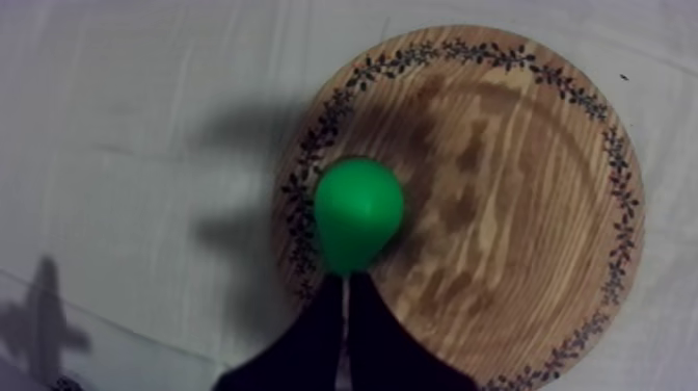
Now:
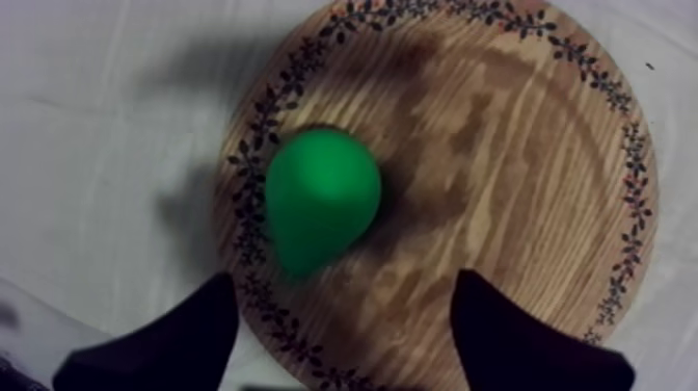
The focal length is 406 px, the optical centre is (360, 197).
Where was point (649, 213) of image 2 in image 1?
[636, 203]
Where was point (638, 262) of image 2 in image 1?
[632, 247]
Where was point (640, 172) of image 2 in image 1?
[623, 168]
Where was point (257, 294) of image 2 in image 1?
[310, 298]
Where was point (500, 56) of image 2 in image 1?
[491, 88]
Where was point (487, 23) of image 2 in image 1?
[478, 62]
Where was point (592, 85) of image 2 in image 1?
[571, 101]
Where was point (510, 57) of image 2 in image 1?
[499, 87]
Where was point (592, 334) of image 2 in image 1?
[600, 314]
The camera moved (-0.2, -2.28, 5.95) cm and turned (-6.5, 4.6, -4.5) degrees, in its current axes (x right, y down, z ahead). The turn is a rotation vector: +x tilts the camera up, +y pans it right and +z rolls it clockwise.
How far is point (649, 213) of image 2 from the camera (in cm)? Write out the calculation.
Same point in image 1: (636, 203)
Lens distortion: too large to triangulate
Depth by eye ≈ 24.1 cm
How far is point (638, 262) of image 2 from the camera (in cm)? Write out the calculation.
Same point in image 1: (632, 247)
Lens distortion: too large to triangulate
Depth by eye ≈ 24.6 cm
